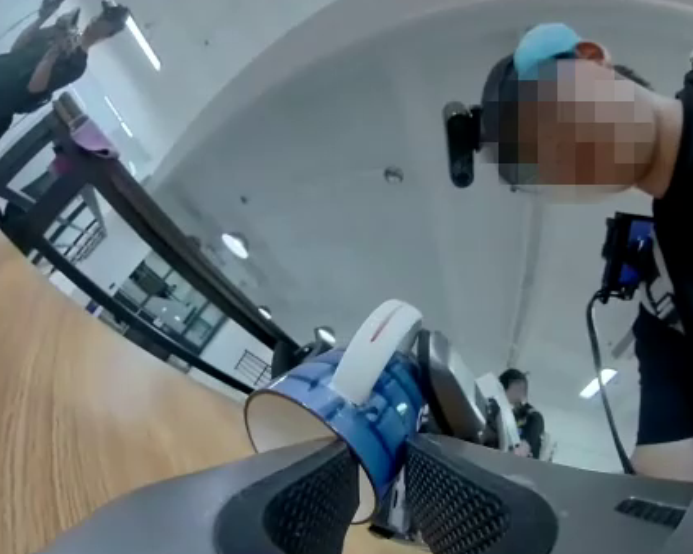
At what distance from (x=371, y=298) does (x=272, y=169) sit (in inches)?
117.41

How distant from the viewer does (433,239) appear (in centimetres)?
328.2

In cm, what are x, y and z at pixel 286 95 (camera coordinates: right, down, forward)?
(-76.0, -223.6, 274.9)

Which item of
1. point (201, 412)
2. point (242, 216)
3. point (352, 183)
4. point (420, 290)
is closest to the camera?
point (201, 412)

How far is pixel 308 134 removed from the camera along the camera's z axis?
10.016ft

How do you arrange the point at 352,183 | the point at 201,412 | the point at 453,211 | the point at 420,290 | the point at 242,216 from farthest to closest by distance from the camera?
the point at 242,216 → the point at 420,290 → the point at 352,183 → the point at 453,211 → the point at 201,412

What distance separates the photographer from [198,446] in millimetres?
235

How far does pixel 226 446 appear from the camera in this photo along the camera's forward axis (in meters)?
0.285

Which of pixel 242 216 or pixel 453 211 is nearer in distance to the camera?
pixel 453 211

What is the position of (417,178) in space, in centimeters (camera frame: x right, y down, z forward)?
(81.9, -118.6, 281.3)

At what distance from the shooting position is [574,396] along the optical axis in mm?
3399

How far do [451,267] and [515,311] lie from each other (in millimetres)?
1215

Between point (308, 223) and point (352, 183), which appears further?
point (308, 223)

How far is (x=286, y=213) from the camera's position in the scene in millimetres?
4321

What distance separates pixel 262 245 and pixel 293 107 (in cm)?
314.2

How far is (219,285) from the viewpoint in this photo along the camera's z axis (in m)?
0.681

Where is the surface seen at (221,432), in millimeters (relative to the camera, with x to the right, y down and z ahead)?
(-208, 240, 329)

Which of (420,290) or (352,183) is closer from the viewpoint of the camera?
(352,183)

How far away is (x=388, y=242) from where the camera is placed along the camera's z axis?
376.4 cm

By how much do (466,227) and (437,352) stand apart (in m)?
3.195

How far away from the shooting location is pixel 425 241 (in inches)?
132.83

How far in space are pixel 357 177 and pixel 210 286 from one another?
9.565 feet

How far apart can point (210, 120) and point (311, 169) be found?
1.521m
